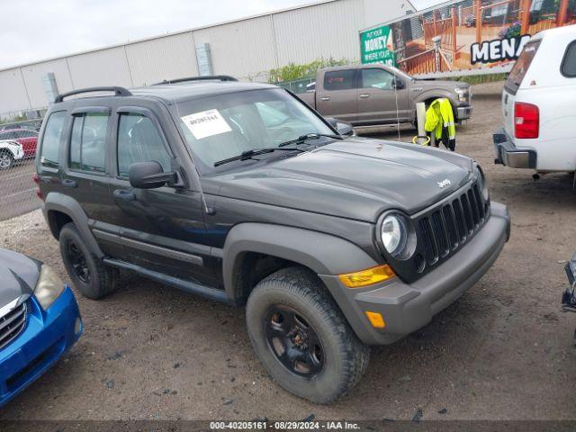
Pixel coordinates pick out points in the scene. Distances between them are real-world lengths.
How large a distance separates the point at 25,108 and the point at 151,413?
54859mm

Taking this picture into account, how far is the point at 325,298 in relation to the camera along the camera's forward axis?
2678mm

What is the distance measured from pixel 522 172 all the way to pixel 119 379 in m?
6.33

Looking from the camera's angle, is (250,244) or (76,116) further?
(76,116)

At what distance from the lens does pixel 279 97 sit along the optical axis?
13.7 feet

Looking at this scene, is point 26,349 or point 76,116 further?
point 76,116

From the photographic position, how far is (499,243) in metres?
3.16

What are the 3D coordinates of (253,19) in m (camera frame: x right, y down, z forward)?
(-2.62, -14.89, 36.16)

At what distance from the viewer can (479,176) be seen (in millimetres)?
3420

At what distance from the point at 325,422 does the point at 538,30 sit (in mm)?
15104

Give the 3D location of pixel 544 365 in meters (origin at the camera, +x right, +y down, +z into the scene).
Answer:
(1.60, 0.93, 2.97)

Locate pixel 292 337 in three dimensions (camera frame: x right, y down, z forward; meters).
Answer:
(0.03, 0.75, 2.94)

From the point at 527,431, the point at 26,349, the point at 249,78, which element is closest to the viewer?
the point at 527,431

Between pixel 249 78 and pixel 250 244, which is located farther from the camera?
pixel 249 78

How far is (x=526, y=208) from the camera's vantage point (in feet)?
18.6

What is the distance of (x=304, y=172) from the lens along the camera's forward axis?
3.04 meters

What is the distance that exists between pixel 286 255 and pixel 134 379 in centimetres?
165

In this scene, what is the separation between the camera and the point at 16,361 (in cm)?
291

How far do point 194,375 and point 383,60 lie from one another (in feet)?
62.5

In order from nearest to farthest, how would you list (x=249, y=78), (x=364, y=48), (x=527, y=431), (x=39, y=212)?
(x=527, y=431), (x=39, y=212), (x=364, y=48), (x=249, y=78)

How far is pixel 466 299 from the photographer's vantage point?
12.6 ft

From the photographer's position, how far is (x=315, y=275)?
2.76 m

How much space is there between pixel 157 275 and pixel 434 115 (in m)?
4.83
